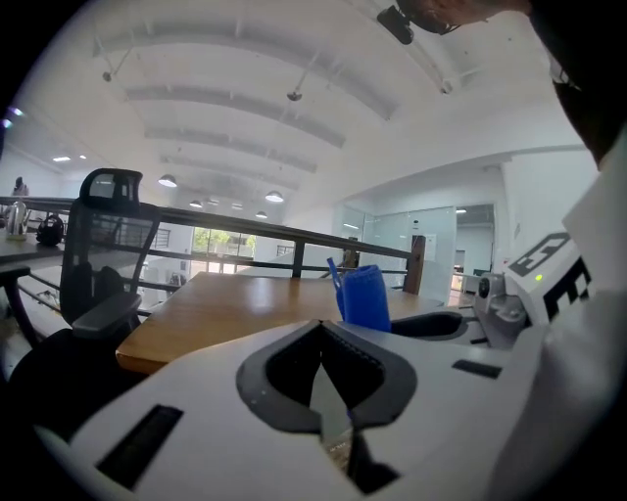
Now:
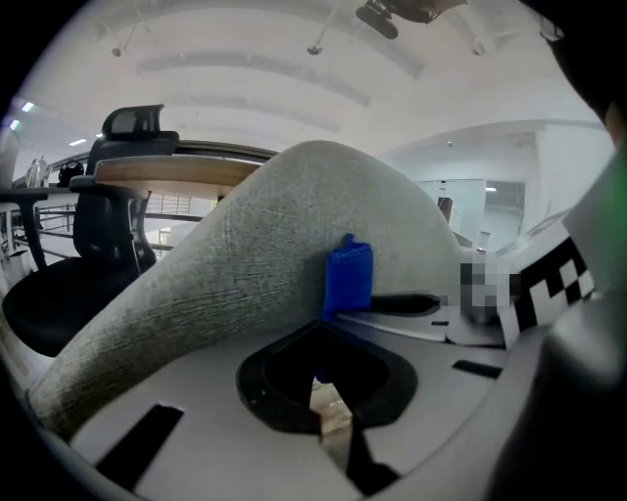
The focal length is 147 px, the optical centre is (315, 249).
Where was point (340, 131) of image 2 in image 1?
[317, 170]
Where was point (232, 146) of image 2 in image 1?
[216, 218]
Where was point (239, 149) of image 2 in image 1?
[223, 221]
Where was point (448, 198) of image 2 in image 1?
[421, 235]
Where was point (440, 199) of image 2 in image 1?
[414, 237]
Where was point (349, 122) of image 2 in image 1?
[325, 162]
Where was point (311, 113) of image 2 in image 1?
[289, 154]
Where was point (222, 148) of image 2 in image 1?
[206, 219]
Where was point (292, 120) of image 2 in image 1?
[272, 160]
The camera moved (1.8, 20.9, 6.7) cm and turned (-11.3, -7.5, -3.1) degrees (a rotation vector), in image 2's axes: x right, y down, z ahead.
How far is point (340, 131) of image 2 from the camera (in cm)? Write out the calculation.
Match in image 1: (317, 170)
Lens distortion: too large to triangulate
Depth ~ 380.0 cm
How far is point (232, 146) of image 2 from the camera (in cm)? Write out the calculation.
Match in image 1: (216, 218)
Lens distortion: too large to triangulate
Depth ~ 60.2 cm
